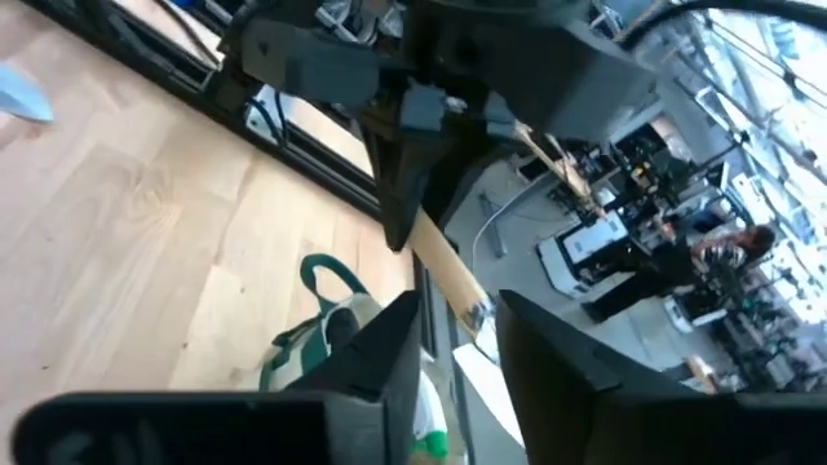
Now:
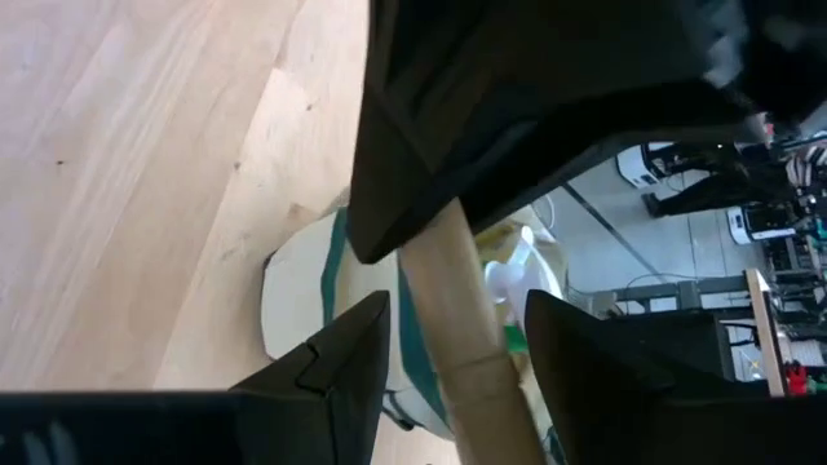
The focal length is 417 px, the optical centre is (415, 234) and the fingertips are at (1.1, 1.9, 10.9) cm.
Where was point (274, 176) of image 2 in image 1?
[216, 348]
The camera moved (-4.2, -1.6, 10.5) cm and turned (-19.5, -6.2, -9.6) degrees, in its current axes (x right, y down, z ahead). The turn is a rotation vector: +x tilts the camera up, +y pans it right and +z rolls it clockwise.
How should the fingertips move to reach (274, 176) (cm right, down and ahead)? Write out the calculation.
Same point in image 1: (216, 348)
Lens distortion: small
Without the rotation = (216, 348) rotated by (19.5, 6.2, 9.6) degrees = (269, 173)
Parallax in x = 269 − 274 = -5 px, too small to triangulate
Estimated depth ≈ 30.7 cm
Right of the camera = (x − centre x) × depth / focal length = (274 − 415) × 30.7 / 417 = -10.4 cm
Down from the camera = (y − centre y) × depth / focal length = (176 − 234) × 30.7 / 417 = -4.3 cm
From the fingertips = (right, down, depth) − fingertips = (-10.4, -4.3, 30.7) − (1.1, 1.9, 10.9) = (-11.5, -6.2, 19.8) cm
Is that point where the fingertips would close? no
